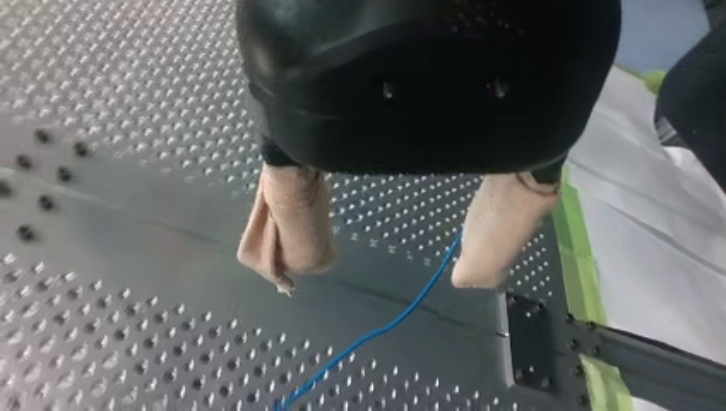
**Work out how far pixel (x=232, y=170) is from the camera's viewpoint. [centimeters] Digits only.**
48.6

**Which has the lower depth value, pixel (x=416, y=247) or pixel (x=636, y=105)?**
pixel (x=416, y=247)

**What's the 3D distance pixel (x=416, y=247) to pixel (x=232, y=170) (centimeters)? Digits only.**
19.6

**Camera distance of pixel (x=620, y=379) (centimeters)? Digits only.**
53.6

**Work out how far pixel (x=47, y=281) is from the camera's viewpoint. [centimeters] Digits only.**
36.3

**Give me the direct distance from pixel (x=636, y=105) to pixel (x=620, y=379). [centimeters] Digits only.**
62.8

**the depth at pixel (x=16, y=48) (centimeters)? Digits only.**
46.3

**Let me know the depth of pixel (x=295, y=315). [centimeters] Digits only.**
42.7

